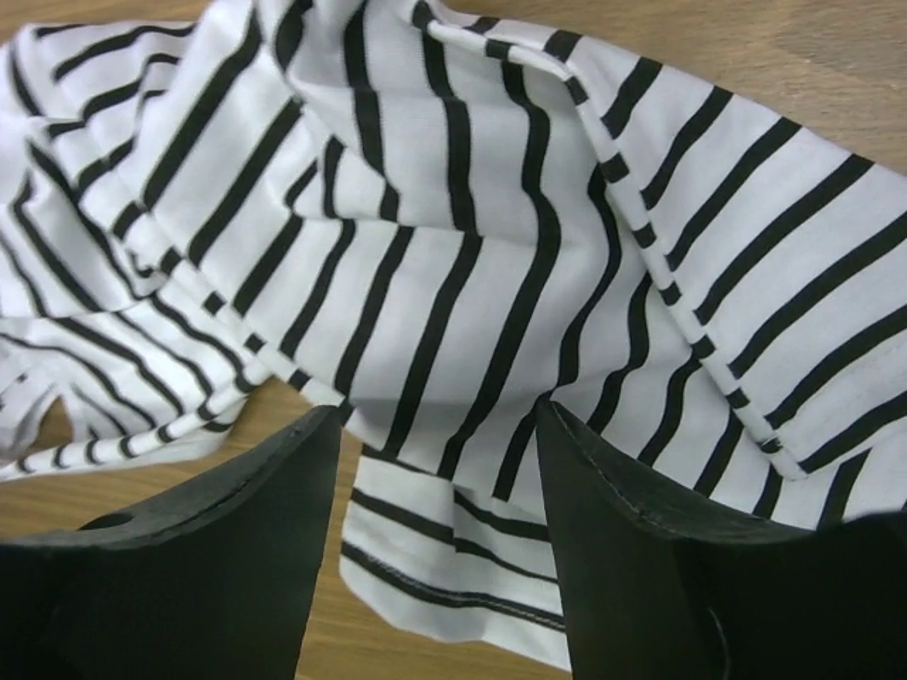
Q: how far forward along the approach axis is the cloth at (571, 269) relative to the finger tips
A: 2.4cm.
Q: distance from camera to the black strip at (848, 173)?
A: 13.3cm.
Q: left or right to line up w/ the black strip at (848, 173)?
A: Right.
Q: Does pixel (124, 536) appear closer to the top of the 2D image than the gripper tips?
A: No.
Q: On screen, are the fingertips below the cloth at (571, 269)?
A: Yes.
